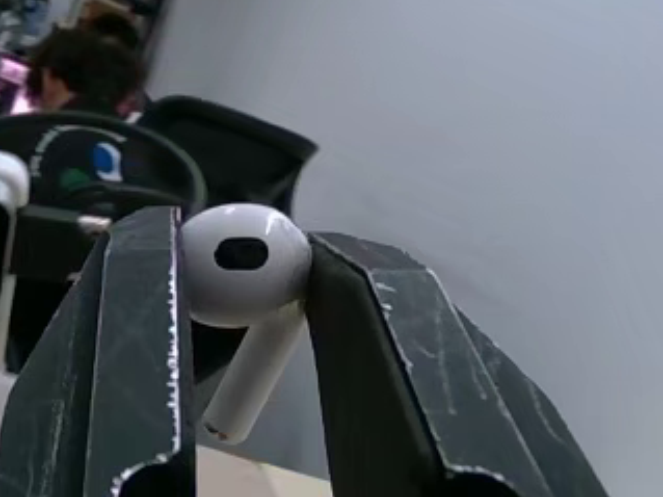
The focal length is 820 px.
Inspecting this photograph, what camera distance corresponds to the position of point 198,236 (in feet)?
0.32

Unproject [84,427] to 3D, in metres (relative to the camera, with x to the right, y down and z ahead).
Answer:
(-0.018, 0.013, 0.060)

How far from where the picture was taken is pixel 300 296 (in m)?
0.10

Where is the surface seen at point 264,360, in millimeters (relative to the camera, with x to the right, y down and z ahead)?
(-9, 15, 112)

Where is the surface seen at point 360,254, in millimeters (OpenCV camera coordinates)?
(3, 1, 89)

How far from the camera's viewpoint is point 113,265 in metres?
0.08

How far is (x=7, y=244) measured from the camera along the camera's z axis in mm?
197

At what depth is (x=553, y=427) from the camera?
0.07m

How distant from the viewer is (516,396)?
0.227ft

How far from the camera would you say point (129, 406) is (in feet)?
0.20

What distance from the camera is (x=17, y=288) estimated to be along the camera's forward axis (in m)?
0.22

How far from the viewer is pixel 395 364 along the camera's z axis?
0.230 feet
